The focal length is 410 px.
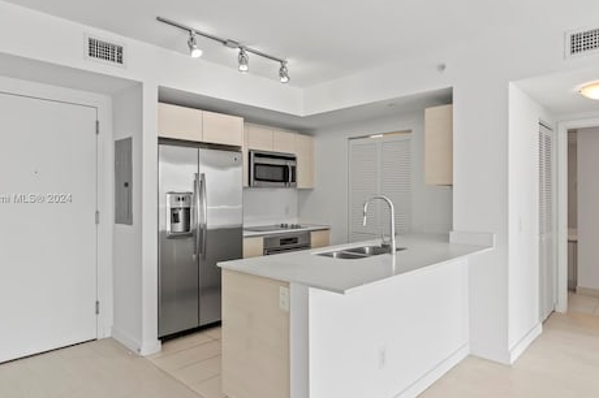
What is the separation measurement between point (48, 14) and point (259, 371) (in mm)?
2765

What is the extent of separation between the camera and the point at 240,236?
4353 mm

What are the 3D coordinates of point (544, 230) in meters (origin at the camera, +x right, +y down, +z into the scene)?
(2.54, 0.33, 4.16)

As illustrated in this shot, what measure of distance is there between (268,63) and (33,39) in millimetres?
1821

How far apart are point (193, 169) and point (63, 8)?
158 cm

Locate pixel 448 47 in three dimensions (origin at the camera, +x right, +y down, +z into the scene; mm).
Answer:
(1276, -1293, 3472)

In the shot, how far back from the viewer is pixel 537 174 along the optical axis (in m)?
3.81

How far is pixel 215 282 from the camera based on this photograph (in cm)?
417

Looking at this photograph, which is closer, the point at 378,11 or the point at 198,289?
the point at 378,11

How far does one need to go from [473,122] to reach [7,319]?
4.11 metres

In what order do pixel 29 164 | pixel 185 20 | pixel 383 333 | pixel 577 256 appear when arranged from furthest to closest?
pixel 577 256
pixel 29 164
pixel 185 20
pixel 383 333

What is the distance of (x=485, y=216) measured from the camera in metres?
3.28

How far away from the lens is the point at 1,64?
309 centimetres

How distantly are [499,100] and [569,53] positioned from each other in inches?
21.7

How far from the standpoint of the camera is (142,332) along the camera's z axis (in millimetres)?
3568

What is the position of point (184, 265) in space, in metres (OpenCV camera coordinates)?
(-1.05, 0.62, 3.89)

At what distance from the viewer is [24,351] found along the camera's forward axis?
3.56m

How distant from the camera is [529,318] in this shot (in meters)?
3.61

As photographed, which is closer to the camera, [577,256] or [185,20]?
[185,20]

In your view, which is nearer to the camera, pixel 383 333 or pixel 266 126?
pixel 383 333

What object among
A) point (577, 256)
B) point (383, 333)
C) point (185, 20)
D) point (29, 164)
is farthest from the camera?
point (577, 256)

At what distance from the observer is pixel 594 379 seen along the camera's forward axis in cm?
289

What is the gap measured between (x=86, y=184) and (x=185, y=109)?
44.3 inches
